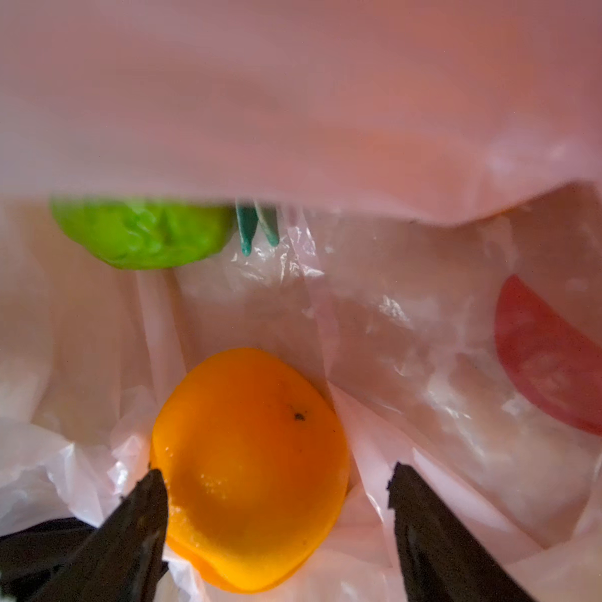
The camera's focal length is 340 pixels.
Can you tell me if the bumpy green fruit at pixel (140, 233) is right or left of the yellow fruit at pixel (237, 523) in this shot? Left.
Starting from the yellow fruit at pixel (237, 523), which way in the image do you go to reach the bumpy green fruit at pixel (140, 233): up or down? Up.
